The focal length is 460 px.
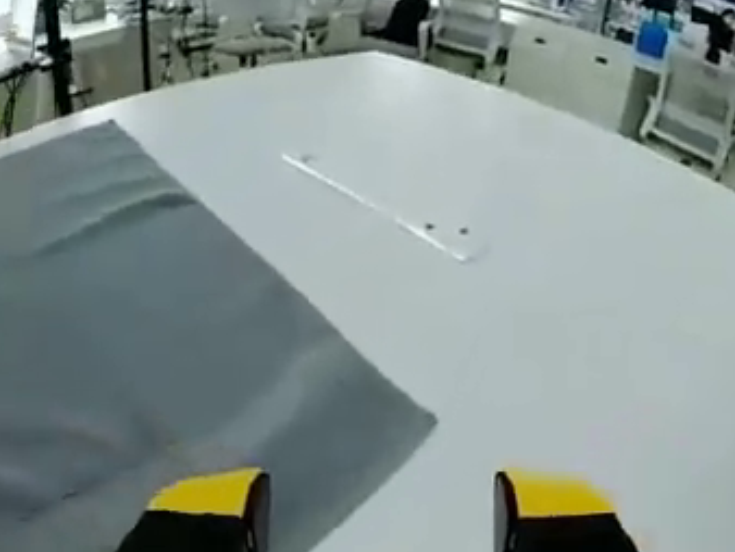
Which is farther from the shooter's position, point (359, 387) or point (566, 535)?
point (359, 387)

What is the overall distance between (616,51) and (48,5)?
8.853 feet

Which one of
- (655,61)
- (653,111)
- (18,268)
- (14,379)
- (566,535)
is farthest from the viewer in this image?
(655,61)

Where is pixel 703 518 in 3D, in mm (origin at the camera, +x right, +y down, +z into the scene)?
(219, 159, 210)

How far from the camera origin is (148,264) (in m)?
0.38

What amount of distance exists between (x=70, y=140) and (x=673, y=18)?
6.07m

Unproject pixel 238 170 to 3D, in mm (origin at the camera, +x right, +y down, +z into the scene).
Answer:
(-155, -126, 529)

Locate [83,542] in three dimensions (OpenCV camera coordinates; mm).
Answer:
(-155, 147, 186)

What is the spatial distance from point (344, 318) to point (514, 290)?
0.492 ft

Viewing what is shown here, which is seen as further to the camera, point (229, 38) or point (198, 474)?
point (229, 38)

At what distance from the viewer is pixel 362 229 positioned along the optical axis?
1.454 feet

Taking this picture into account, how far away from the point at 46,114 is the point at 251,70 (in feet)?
6.32

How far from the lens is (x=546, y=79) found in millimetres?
2359

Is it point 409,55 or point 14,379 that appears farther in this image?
point 409,55

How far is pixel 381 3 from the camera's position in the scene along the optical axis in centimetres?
269.6

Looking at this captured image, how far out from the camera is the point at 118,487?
21.7 centimetres

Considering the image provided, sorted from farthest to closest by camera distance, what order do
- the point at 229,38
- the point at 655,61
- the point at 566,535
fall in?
1. the point at 229,38
2. the point at 655,61
3. the point at 566,535

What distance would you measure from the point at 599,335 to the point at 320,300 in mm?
229

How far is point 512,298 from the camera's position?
37.6 centimetres

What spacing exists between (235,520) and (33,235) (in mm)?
474

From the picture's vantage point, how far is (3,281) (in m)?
0.34

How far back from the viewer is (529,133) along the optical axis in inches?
28.01

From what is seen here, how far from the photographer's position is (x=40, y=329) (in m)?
0.30
